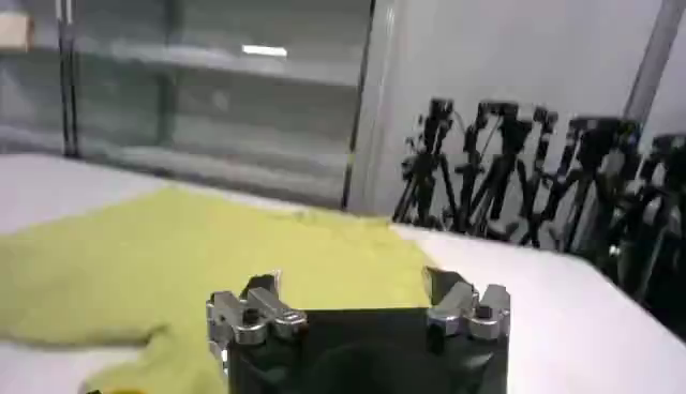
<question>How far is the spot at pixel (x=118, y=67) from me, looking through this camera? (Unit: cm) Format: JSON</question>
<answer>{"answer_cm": 130.9}</answer>
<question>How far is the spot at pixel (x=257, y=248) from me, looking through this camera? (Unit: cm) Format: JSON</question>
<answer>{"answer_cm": 44.6}</answer>
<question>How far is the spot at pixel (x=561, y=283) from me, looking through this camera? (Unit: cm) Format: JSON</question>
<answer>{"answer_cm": 47.0}</answer>
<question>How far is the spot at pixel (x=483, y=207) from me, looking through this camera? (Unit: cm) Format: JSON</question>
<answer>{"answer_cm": 127.2}</answer>
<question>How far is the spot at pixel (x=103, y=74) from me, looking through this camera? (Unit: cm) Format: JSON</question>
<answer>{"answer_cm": 125.8}</answer>
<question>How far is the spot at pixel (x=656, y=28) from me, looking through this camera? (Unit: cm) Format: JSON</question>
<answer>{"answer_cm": 139.2}</answer>
